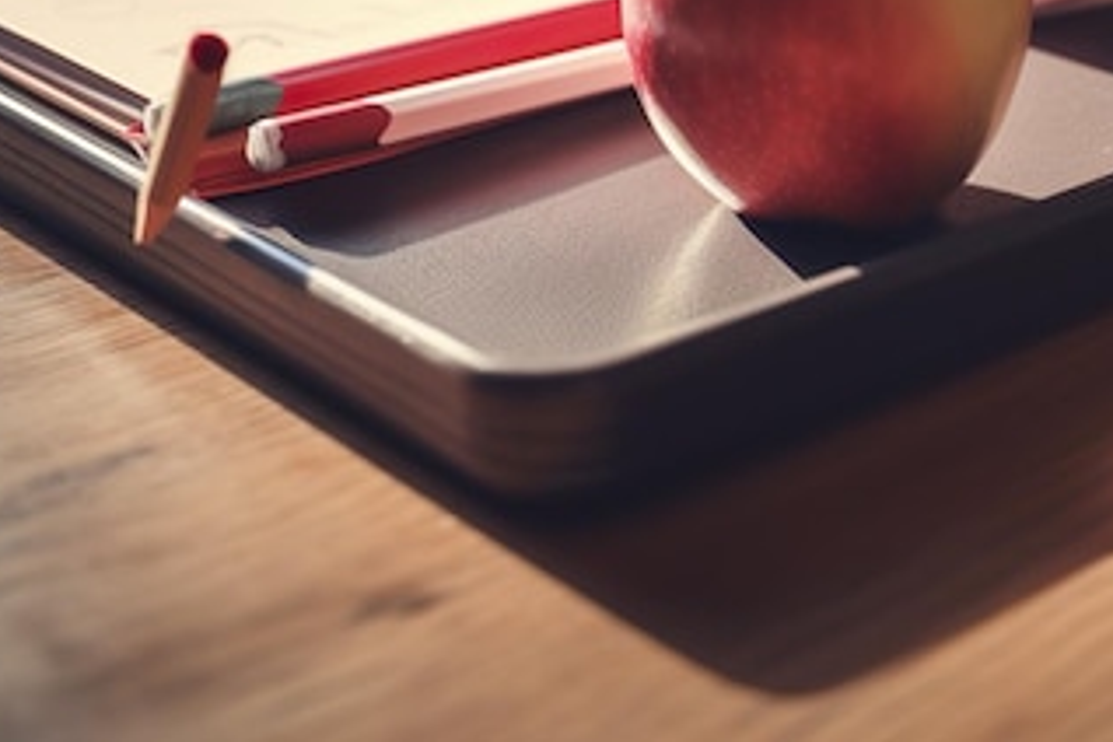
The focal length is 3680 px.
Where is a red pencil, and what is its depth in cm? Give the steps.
Position in the image: (411, 64)
Opposite edges: (148, 120), (617, 15)
Span in the image = √((617 - 148)² + (120 - 15)²) = 481 px
Physical span ≈ 8.7 cm
Depth = focal length × physical span / span in the image = 3680 × 8.7 / 481 = 66.6 cm
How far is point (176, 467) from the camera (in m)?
0.586
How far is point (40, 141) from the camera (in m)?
0.646
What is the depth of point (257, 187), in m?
0.640
